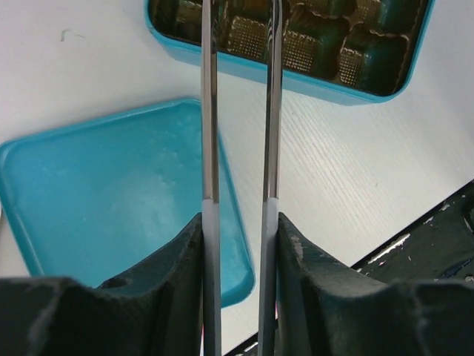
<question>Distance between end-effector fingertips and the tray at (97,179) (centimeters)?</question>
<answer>About 17.2 cm</answer>
